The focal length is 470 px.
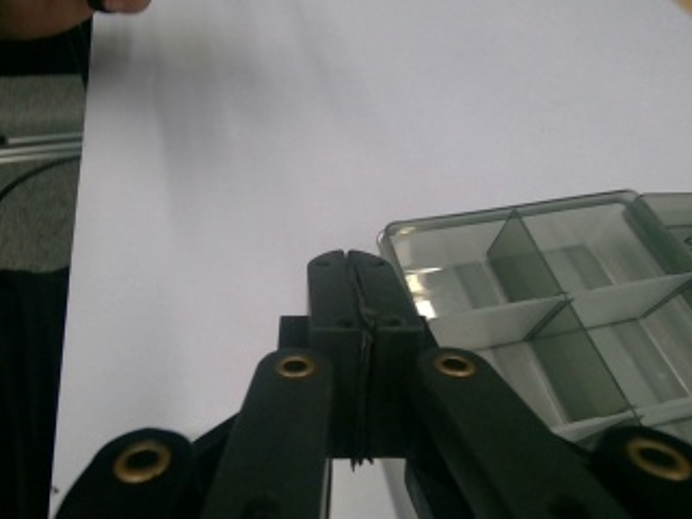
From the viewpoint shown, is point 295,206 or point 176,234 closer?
point 176,234

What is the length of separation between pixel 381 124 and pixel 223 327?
6.86 inches

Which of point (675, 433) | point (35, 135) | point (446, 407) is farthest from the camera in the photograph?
point (35, 135)

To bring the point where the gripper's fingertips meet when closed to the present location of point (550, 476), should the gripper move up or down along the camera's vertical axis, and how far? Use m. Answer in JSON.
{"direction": "down", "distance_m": 0.016}

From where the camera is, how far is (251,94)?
31.7cm

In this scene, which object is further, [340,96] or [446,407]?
[340,96]

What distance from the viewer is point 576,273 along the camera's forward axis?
25.8 centimetres

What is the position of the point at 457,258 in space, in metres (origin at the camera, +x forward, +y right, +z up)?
(0.247, 0.056, 0.001)

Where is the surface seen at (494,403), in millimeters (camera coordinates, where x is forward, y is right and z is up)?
(63, 19, -19)

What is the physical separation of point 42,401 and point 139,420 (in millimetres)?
84

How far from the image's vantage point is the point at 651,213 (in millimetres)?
235

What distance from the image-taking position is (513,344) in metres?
0.228

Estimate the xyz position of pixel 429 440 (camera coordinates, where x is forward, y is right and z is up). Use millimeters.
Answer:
(66, 11, -25)

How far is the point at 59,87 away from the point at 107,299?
53.68 inches

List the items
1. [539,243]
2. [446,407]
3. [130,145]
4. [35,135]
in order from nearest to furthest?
[446,407] < [539,243] < [130,145] < [35,135]

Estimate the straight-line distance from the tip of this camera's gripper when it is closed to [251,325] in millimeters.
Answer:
119

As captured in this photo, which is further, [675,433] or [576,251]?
[576,251]

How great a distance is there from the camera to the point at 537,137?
32.2 cm

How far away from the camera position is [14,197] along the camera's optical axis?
1057mm

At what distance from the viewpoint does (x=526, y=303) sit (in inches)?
7.68

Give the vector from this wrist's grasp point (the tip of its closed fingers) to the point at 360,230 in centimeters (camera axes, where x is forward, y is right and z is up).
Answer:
(14.8, 0.8, 2.3)

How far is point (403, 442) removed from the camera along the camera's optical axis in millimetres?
78

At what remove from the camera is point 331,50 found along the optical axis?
0.356 meters

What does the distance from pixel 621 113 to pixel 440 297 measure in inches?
8.54

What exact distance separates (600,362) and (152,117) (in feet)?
0.916

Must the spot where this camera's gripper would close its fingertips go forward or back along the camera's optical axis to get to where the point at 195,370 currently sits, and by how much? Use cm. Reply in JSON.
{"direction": "forward", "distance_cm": 9.2}

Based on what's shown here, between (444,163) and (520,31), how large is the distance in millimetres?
179
